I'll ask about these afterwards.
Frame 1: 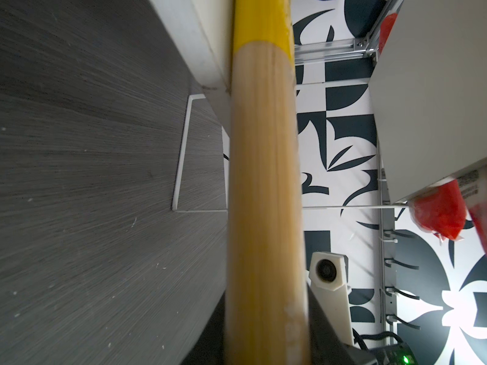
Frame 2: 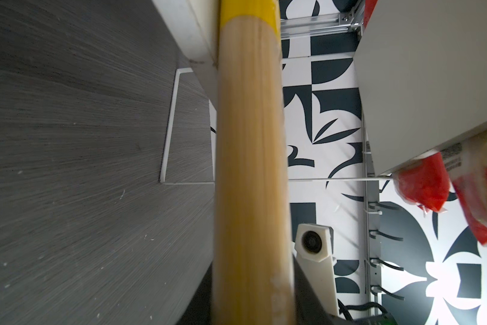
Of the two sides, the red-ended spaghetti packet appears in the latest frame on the right.
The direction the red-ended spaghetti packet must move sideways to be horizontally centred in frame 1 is left.
